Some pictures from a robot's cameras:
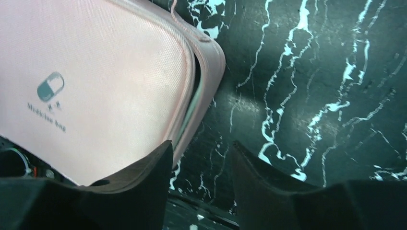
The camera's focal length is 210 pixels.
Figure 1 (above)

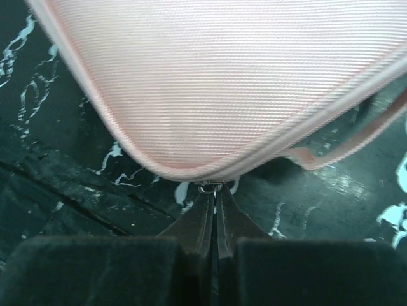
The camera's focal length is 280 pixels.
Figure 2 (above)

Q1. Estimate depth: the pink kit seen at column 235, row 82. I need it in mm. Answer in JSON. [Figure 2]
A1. {"estimate_mm": 117}

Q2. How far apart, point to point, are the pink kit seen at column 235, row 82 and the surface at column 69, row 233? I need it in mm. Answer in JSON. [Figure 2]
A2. {"estimate_mm": 188}

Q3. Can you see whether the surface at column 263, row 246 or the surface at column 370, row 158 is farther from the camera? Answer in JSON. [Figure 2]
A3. {"estimate": "surface at column 370, row 158"}

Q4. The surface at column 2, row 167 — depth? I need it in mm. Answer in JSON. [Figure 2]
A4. {"estimate_mm": 243}

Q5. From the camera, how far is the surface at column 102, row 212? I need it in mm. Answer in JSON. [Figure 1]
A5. {"estimate_mm": 52}

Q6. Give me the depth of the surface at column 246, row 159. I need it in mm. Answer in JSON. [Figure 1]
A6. {"estimate_mm": 102}

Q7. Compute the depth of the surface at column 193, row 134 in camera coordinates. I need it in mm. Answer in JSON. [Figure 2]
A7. {"estimate_mm": 117}

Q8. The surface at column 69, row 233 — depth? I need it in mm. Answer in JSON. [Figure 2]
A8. {"estimate_mm": 225}

